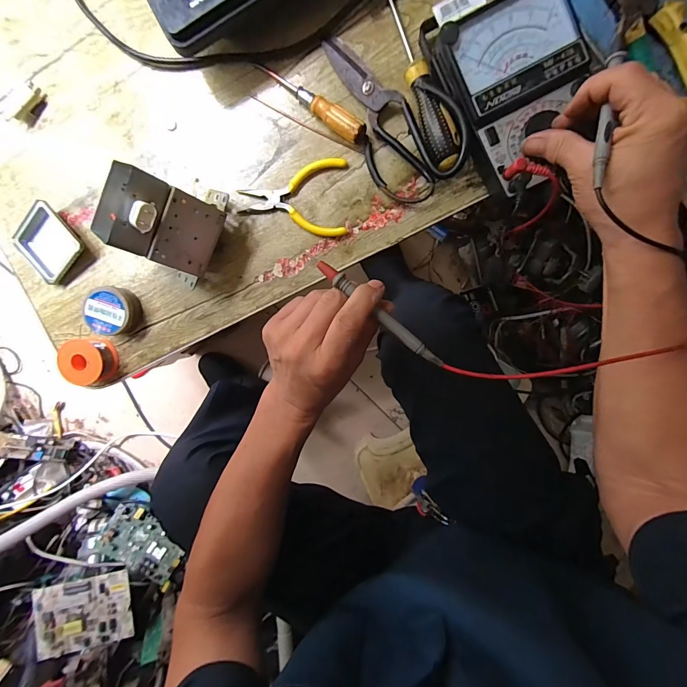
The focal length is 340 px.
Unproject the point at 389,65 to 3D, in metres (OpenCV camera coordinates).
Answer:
(0.048, -0.291, 0.359)

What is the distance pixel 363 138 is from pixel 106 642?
1147 millimetres

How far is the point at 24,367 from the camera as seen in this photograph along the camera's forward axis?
3.100 ft

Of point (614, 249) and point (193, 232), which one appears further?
point (193, 232)

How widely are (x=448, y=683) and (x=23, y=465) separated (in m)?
1.13

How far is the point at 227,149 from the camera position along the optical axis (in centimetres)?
38.5

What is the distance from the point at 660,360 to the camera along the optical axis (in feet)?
0.95

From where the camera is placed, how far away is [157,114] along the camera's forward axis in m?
0.38

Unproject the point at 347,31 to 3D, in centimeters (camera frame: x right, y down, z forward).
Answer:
(0.4, -32.6, 35.9)

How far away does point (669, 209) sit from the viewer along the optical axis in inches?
10.53

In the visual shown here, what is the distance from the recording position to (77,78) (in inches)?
15.16

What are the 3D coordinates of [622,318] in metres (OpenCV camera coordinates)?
(0.242, -0.022, 0.297)

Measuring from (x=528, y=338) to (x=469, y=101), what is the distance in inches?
23.94

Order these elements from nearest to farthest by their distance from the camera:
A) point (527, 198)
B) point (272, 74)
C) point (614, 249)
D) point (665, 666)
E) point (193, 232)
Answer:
point (665, 666) → point (614, 249) → point (193, 232) → point (272, 74) → point (527, 198)

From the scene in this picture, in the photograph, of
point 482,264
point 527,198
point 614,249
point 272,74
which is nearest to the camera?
point 614,249

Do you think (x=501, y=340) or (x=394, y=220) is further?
(x=501, y=340)

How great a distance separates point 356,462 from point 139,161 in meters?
0.75

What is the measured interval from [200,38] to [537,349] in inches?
31.15

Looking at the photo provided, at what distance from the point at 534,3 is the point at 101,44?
1.463 ft

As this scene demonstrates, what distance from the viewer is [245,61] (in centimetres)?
36.7

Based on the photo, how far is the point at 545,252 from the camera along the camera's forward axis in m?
0.65

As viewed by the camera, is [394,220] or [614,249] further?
[394,220]

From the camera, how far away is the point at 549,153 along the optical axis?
0.30 m
